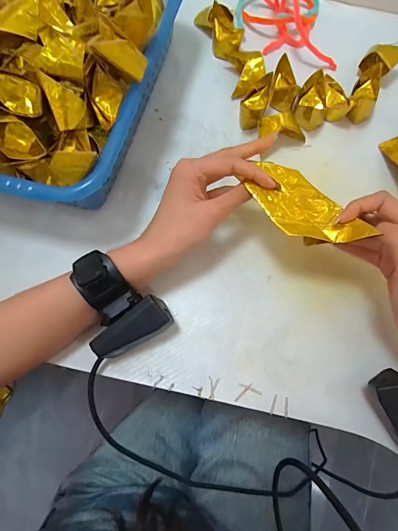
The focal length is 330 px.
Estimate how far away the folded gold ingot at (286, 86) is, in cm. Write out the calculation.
Endpoints: (286, 53), (277, 111)
Physical size: about 7.1 cm
Size in the image = sqrt((286 - 277)^2 + (111 - 53)^2) = 59 px
Depth = focal length * physical size / size in the image = 330 * 7.1 / 59 = 39.7 cm
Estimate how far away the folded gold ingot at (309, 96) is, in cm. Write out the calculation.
Endpoints: (314, 72), (314, 130)
Physical size: about 6.9 cm
Size in the image = 130 - 72 = 58 px
Depth = focal length * physical size / size in the image = 330 * 6.9 / 58 = 39.3 cm
